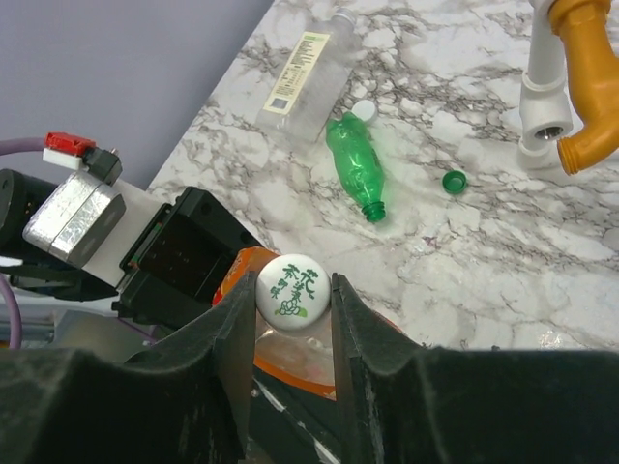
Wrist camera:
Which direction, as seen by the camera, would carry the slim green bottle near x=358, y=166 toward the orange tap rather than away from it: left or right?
right
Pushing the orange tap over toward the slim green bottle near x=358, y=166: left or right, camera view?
left
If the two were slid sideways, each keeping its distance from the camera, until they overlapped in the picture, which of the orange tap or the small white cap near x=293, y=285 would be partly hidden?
the orange tap
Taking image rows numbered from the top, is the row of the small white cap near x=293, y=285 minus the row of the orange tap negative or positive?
positive
